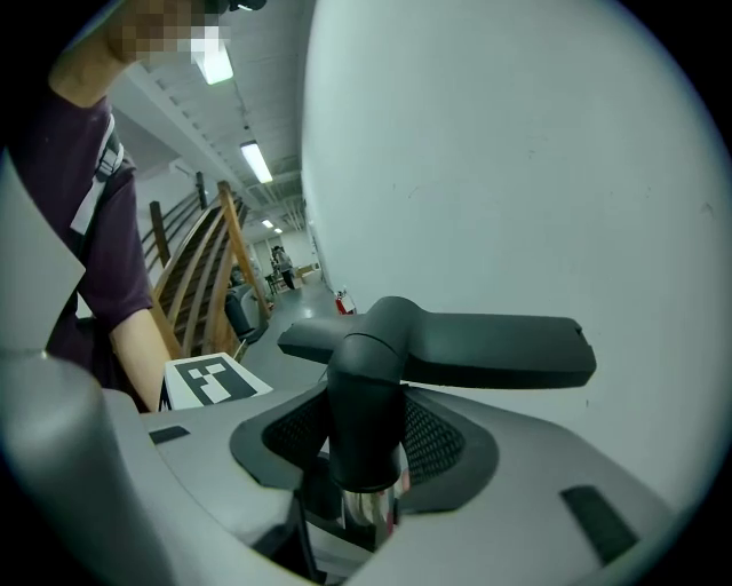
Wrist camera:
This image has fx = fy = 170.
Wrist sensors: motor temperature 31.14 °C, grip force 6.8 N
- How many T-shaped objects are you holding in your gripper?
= Just one.
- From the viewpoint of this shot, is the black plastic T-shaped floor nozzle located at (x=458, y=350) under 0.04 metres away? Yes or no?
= no
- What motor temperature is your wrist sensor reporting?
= 31.14 °C
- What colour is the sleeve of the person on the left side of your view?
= The person's sleeve is dark purple.
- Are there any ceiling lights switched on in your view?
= Yes, there are ceiling lights switched on.
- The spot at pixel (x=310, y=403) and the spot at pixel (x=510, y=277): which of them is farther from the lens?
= spot at pixel (x=510, y=277)
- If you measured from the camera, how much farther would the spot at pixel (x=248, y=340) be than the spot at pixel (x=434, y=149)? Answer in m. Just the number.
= 1.665
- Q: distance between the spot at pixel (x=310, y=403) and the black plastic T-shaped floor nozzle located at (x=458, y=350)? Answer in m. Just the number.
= 0.087
